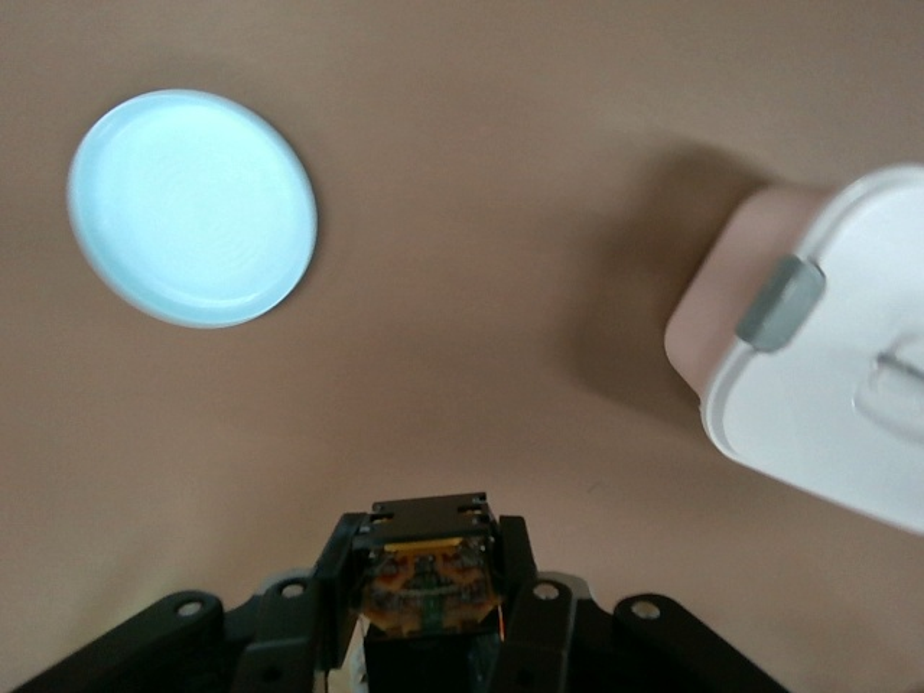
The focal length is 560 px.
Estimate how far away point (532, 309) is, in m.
0.529
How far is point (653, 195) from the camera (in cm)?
49.9
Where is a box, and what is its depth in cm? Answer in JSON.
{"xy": [807, 348], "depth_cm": 39.8}
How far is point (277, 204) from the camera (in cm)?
46.3
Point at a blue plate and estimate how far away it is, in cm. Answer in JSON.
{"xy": [194, 205], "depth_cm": 45.9}
